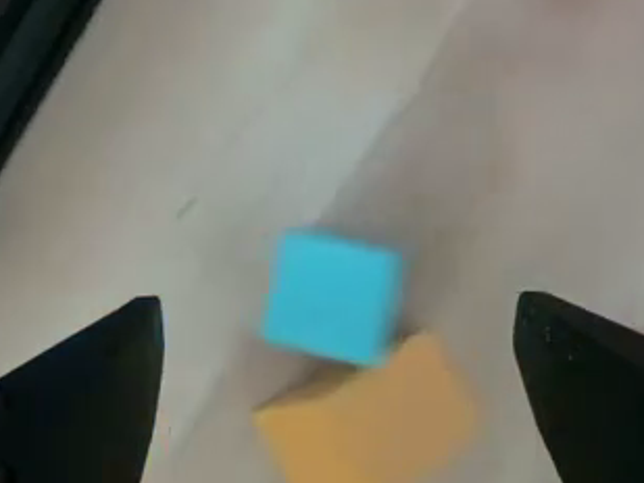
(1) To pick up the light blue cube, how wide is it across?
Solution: about 33 millimetres
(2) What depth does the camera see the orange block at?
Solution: about 172 millimetres
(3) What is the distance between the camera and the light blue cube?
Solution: about 171 millimetres
